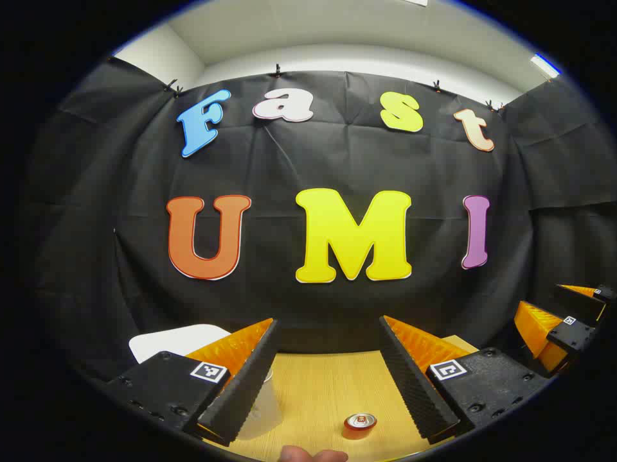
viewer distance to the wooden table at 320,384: 42.4 centimetres.
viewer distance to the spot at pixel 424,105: 59.9 centimetres.
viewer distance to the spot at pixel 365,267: 55.5 centimetres.
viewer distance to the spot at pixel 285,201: 58.5 centimetres.
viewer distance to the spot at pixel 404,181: 57.3 centimetres.
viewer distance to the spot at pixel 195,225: 57.5 centimetres.
